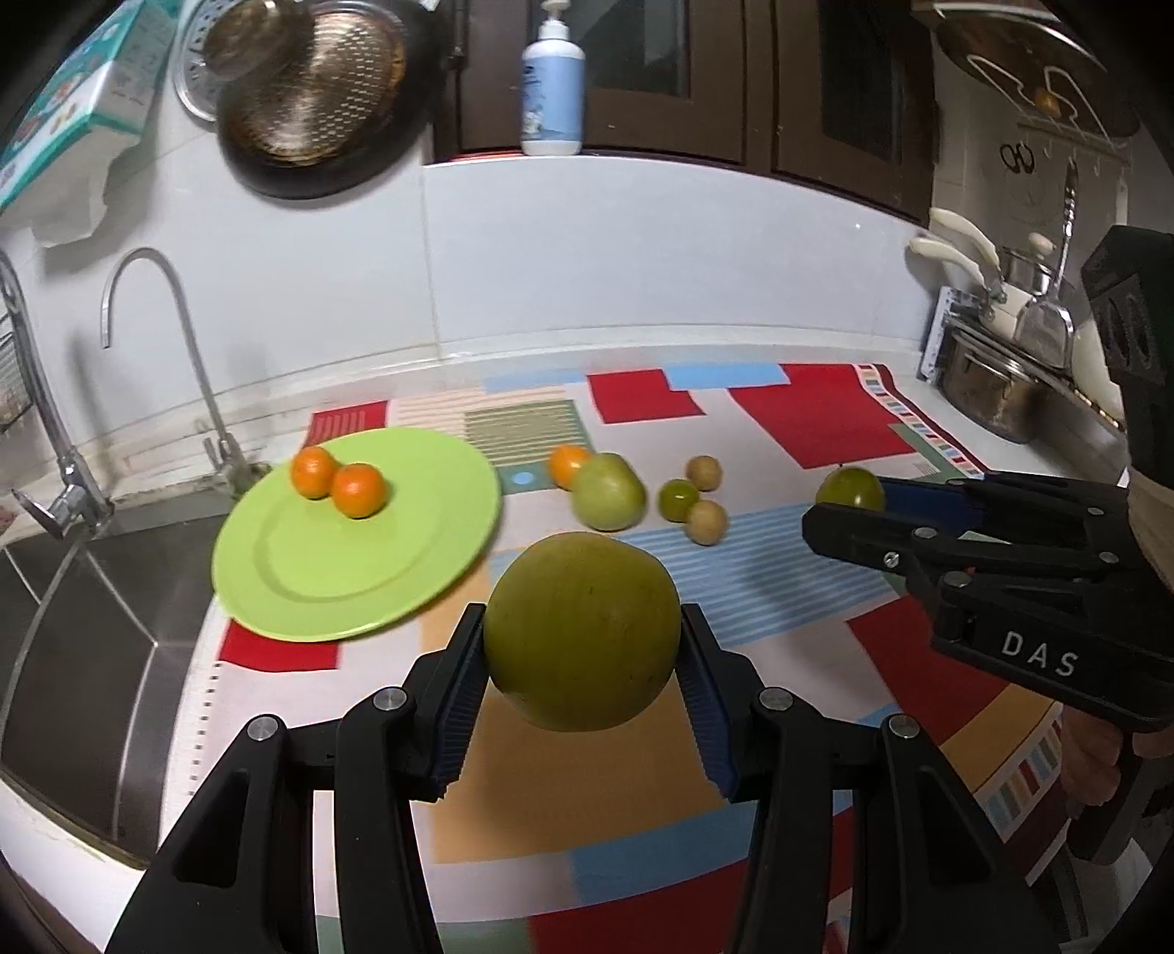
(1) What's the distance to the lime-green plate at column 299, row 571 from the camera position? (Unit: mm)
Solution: 257 mm.
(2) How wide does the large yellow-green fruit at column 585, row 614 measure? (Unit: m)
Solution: 0.044 m.
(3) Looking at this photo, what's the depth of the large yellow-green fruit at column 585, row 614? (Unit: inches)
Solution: 3.6 in.
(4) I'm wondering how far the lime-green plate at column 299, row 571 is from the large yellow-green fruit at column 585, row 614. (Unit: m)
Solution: 0.253 m.
